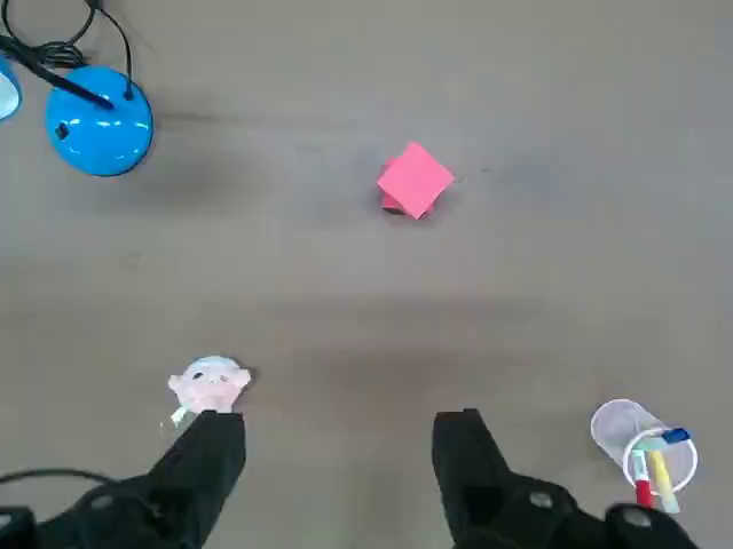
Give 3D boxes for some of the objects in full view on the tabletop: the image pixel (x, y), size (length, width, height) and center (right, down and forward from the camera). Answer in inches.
1. pink plush toy: [212, 382]; [4.2, 2.9, 2.4]; [-8.4, 5.9, 24.1] in

